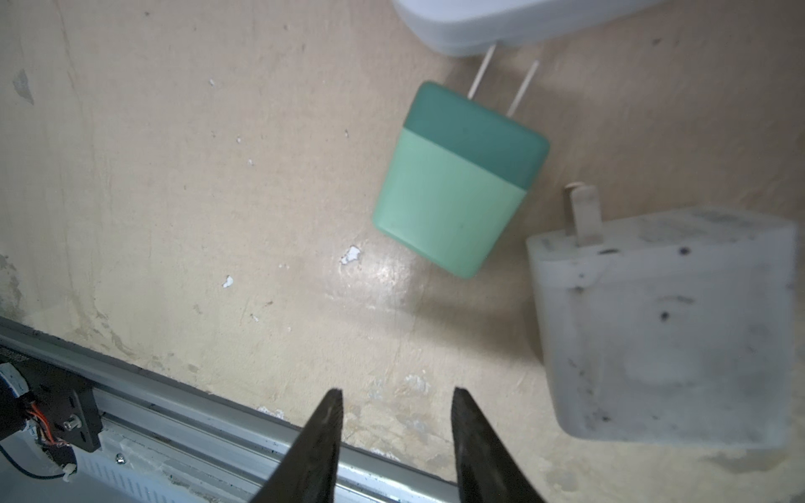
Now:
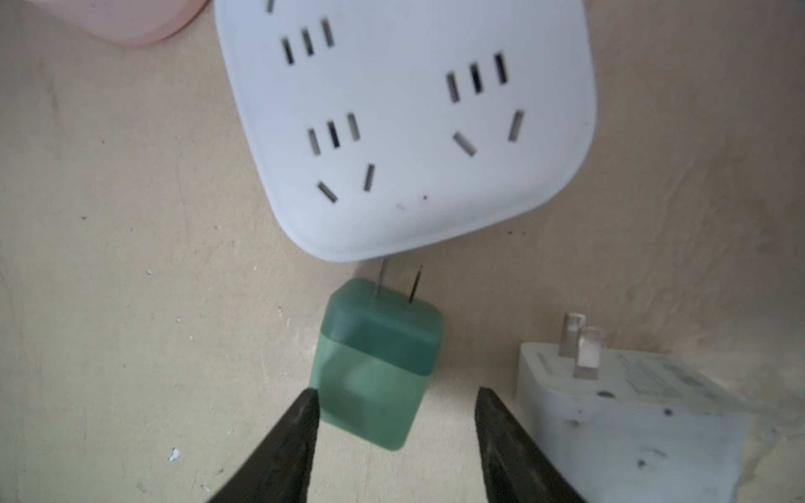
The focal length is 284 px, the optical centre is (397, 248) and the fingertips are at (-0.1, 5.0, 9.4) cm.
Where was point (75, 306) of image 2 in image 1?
[140, 119]
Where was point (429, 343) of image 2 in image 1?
[531, 146]
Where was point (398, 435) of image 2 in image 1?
[471, 259]
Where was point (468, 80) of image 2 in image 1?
out of view
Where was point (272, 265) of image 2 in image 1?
[343, 78]
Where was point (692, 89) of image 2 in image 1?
out of view
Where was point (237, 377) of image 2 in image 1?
[293, 209]
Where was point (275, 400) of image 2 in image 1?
[330, 237]
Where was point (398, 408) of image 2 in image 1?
[480, 224]
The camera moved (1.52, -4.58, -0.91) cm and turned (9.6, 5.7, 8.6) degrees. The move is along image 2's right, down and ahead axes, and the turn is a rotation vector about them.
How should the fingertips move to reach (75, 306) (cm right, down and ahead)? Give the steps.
Same point in image 1: (140, 119)
Lens distortion: small, but non-square pixels can throw off triangulation
Depth ≈ 15.0 cm
Right of the camera ≈ -17.1 cm
Down from the camera ≈ 2.9 cm
Offset = (right, down, depth) - fingertips = (-17.1, 2.9, 15.0) - (-0.1, 5.0, 9.4) = (-17.0, -2.1, 5.6) cm
Between the fingers? no
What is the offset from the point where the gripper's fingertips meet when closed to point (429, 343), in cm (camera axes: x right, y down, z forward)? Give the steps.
Same point in image 1: (531, 146)
Lens distortion: small
With the camera's turn undone = (531, 146) rotated by (-9.6, -5.7, -8.6) degrees = (481, 185)
Shift in y = 185 - 343 = -158 px
Pixels from centre = 185 - 248 = -63 px
Depth = (focal length × move down - pixels from centre × move ahead) / shift = (284 × (-4.58) - (-63) × (-0.91)) / (-158) = (-1300.72 - 57.33) / (-158) = -1358.05 / (-158) = 8.6 cm
Right of the camera ≈ 0.9 cm
Down from the camera ≈ 2.7 cm
Offset = (right, down, depth) - fingertips = (0.9, 2.7, 8.6) - (-0.1, 5.0, 9.4) = (1.0, -2.3, -0.8) cm
Between the fingers? no
